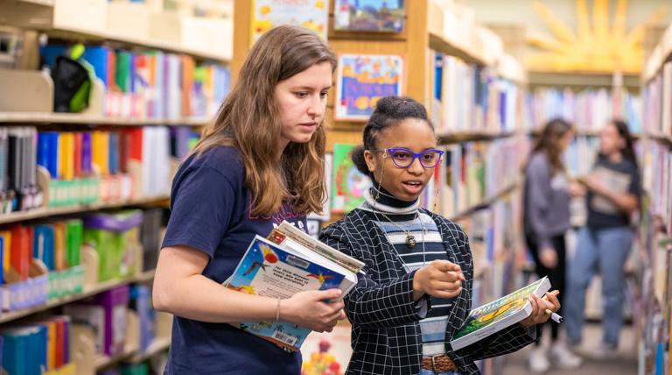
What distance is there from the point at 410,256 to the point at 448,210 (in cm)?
193

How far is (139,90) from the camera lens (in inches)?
192

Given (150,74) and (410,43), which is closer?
(410,43)

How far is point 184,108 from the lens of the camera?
17.9 feet

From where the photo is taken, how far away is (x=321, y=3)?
10.0 feet

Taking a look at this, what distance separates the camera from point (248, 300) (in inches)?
67.1

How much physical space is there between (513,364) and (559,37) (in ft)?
13.3

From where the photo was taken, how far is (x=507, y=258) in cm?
670

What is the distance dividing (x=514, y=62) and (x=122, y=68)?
391 centimetres

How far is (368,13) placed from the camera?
309cm

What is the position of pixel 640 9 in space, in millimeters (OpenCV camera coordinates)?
(2980, -1745, 9250)

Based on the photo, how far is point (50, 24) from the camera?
153 inches

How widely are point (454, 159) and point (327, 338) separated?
1.55m

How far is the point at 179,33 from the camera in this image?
5301 mm

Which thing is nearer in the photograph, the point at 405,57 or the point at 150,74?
the point at 405,57

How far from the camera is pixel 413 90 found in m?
3.11

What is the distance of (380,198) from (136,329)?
3.15 metres

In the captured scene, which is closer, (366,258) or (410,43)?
(366,258)

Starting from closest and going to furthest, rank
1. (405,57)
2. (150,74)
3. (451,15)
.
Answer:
(405,57) < (451,15) < (150,74)

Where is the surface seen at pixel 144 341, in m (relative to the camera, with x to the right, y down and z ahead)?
(-1.02, 0.82, 5.05)

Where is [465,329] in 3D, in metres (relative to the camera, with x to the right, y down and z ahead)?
(0.28, 0.31, 2.07)

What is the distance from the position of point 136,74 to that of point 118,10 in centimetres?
34

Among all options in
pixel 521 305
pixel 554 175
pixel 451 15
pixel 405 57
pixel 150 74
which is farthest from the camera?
pixel 554 175
